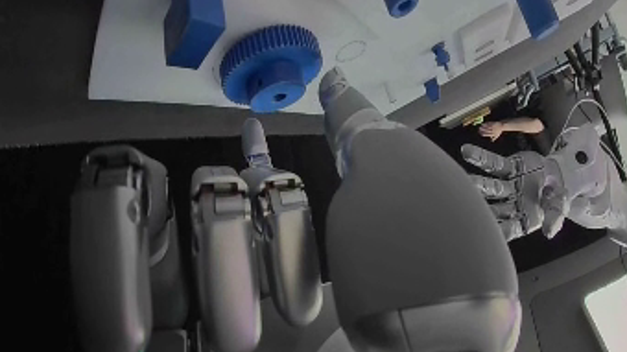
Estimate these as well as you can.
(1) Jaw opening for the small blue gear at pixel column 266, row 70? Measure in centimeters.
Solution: 5.4 cm
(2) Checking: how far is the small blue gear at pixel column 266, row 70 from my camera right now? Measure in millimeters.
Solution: 122 mm
